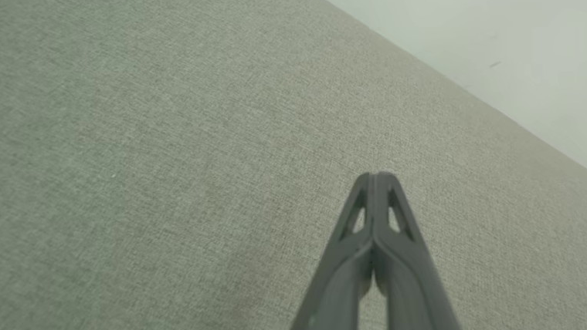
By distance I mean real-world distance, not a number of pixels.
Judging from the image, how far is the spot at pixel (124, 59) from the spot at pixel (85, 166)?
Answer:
around 74 mm
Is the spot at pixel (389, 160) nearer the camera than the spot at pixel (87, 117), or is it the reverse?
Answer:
the spot at pixel (87, 117)
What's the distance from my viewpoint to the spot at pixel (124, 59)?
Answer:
around 226 mm
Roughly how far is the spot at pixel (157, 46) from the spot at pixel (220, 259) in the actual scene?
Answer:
around 140 mm
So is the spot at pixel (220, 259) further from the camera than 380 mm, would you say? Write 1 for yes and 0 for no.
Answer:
0
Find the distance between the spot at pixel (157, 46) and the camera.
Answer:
around 242 mm
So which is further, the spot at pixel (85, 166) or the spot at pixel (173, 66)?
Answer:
the spot at pixel (173, 66)
